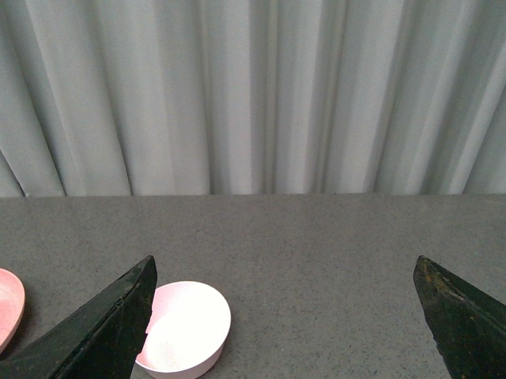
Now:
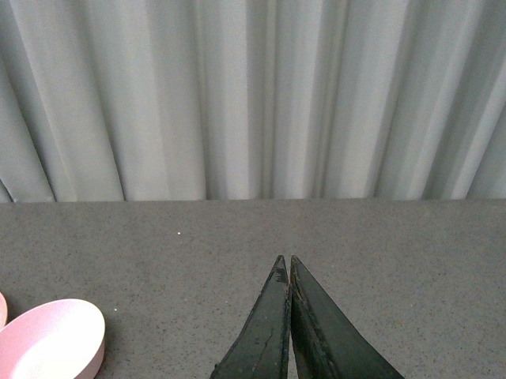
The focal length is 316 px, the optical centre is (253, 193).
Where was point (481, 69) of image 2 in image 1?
[475, 67]
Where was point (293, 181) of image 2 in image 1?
[294, 176]
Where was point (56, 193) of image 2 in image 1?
[66, 188]
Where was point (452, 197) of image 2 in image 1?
[449, 192]
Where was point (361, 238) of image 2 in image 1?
[360, 230]
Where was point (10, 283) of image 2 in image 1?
[25, 271]
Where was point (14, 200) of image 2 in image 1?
[26, 195]
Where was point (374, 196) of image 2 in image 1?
[373, 191]
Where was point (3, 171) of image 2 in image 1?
[16, 167]
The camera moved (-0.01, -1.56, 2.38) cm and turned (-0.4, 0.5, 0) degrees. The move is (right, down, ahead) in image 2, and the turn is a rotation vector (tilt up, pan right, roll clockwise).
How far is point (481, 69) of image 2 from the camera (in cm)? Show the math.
Same point in image 1: (475, 67)
Lens distortion: small
Without the rotation = (475, 67) rotated by (0.4, -0.5, 0) degrees = (472, 65)
Disparity in x = 472 - 481 = -9 px, too small to triangulate
Estimated depth: about 58.5 cm
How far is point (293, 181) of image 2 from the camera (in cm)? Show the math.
Same point in image 1: (294, 176)
Lens distortion: small
Without the rotation = (294, 176) rotated by (0.4, -0.5, 0) degrees = (291, 174)
Disparity in y = 174 - 181 = -7 px, too small to triangulate
Estimated depth: about 69.0 cm
